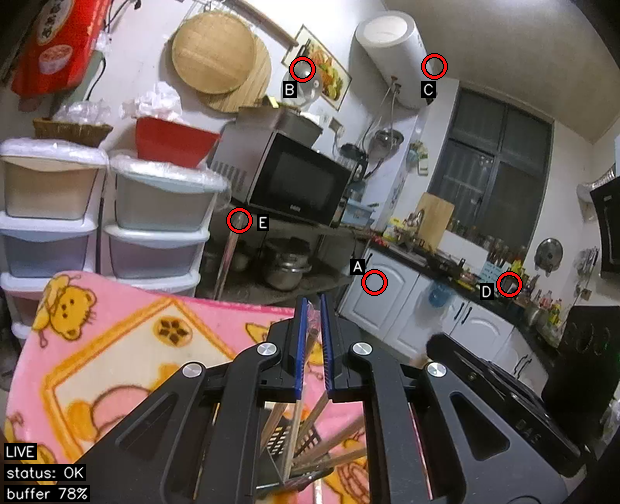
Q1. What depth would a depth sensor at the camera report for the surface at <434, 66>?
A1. ~1.68 meters.

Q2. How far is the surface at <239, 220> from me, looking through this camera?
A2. ~0.71 meters.

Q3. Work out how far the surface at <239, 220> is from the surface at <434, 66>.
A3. ~2.52 meters.

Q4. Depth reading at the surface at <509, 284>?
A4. ~1.47 meters.

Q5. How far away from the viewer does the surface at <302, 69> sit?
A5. ~0.99 meters.

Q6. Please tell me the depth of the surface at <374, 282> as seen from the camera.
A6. ~1.70 meters.

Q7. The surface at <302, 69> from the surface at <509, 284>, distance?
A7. ~2.17 meters.

